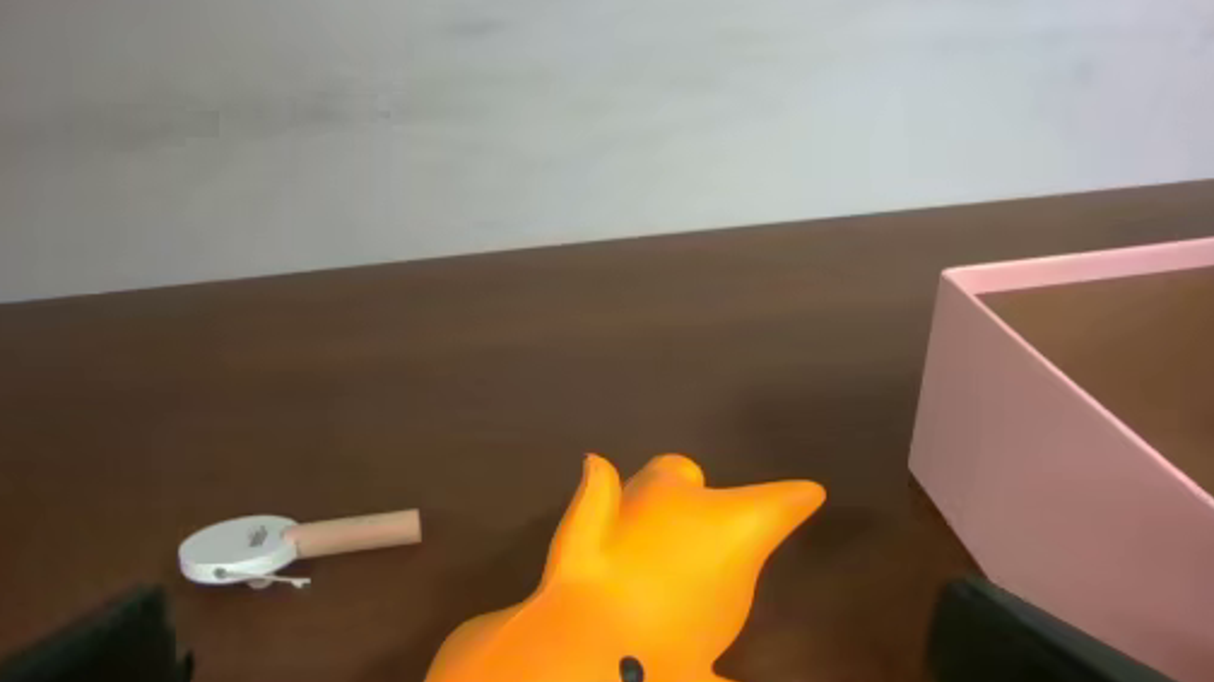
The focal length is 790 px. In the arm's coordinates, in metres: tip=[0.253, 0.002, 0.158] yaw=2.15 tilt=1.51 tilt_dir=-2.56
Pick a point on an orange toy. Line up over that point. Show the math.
Orange toy: pixel (569, 671)
Going straight down, the gripper lands: below the image
Offset right in the image ≈ -0.008 m
Offset up in the image ≈ 0.076 m
Image right, in the arm's axes = (cos(yaw), sin(yaw)) = (cos(2.15), sin(2.15)) = (-0.547, 0.837)
Image up, in the arm's axes = (-sin(yaw), cos(yaw)) = (-0.837, -0.547)
Move = offset right · image right + offset up · image up = -0.008 · (-0.547, 0.837) + 0.076 · (-0.837, -0.547) = (-0.059, -0.048) m
Target = tip + move = (0.253, 0.002) + (-0.059, -0.048) = (0.194, -0.046) m
Length of the move = √((-0.059)² + (-0.048)²) = 0.076 m
Lined up already (within 0.02 m)? 0.076 ≥ 0.02, so no
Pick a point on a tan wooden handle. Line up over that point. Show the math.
Tan wooden handle: pixel (376, 531)
Going straight down, the gripper lands: below the image
Offset right in the image ≈ -0.096 m
Offset up in the image ≈ 0.189 m
Image right, in the arm's axes = (cos(yaw), sin(yaw)) = (cos(2.15), sin(2.15)) = (-0.547, 0.837)
Image up, in the arm's axes = (-sin(yaw), cos(yaw)) = (-0.837, -0.547)
Move = offset right · image right + offset up · image up = -0.096 · (-0.547, 0.837) + 0.189 · (-0.837, -0.547) = (-0.106, -0.184) m
Target = tip + move = (0.253, 0.002) + (-0.106, -0.184) = (0.147, -0.182) m
Length of the move = √((-0.106)² + (-0.184)²) = 0.212 m
Lined up already (within 0.02 m)? 0.212 ≥ 0.02, so no
